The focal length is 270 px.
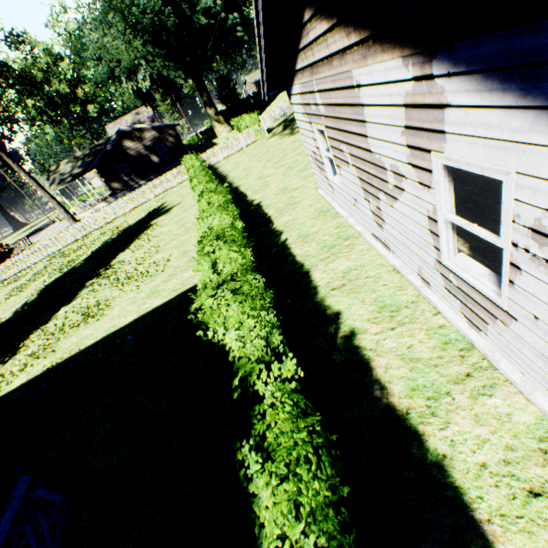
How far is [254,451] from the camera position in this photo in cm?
228

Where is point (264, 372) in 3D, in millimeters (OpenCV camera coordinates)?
(-104, 1043, 2889)

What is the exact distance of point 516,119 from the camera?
1.95 metres

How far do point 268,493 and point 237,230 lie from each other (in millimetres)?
5273

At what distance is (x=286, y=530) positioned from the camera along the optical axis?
5.70ft

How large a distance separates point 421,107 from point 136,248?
1537 centimetres

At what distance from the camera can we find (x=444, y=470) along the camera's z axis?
302cm

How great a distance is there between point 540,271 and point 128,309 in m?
10.4

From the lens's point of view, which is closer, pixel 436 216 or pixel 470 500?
pixel 470 500

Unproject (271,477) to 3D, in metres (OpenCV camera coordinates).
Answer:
(-0.02, 1.67, 2.25)

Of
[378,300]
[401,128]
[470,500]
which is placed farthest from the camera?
[378,300]

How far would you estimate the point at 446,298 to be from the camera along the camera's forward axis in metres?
4.23

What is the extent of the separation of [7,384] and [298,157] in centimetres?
1587

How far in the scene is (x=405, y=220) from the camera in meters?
4.41

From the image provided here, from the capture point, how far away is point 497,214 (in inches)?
218

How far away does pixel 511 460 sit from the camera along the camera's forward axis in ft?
9.40

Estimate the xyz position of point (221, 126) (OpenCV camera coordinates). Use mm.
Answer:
(-7796, -21866, 40562)

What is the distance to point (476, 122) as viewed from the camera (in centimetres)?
228

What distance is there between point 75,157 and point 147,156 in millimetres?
9901

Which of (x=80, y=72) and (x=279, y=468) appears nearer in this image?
(x=279, y=468)

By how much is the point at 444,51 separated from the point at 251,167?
58.4 feet

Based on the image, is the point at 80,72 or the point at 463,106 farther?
the point at 80,72

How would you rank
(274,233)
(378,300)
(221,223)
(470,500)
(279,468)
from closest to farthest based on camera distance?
(279,468) → (470,500) → (378,300) → (221,223) → (274,233)
